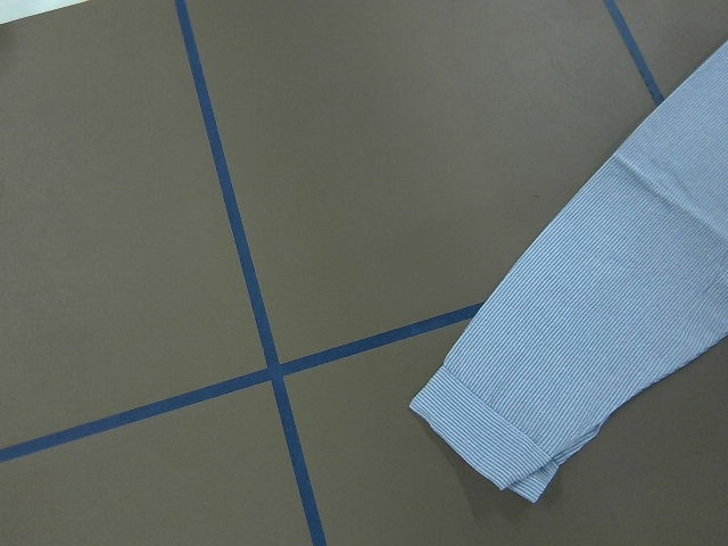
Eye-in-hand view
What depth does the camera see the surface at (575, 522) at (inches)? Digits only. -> 15.8
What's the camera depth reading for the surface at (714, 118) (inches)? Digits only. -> 19.0
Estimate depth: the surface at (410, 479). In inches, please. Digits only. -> 16.1
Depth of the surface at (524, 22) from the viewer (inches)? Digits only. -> 20.0
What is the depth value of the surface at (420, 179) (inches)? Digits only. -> 18.5
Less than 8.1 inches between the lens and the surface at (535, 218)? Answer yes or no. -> No.
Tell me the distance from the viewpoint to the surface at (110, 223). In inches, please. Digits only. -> 18.1
